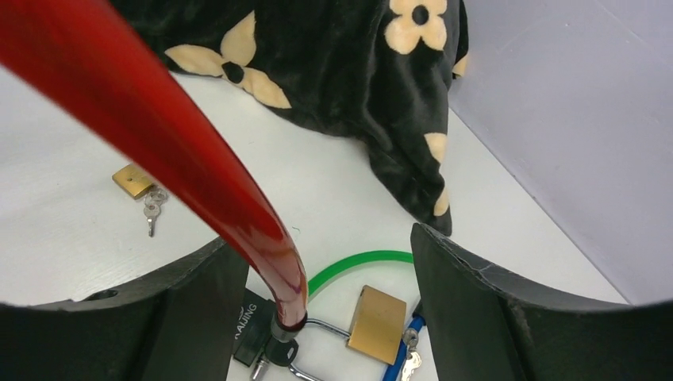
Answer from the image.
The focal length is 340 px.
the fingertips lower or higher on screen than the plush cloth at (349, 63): lower
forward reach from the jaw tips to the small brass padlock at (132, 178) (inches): 5.5
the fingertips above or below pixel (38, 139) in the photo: below
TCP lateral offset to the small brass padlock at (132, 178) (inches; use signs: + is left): 7.8
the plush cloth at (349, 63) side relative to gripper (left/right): right
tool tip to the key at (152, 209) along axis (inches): 4.6
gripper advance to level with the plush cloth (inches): 10.7
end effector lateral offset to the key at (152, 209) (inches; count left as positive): 7.0
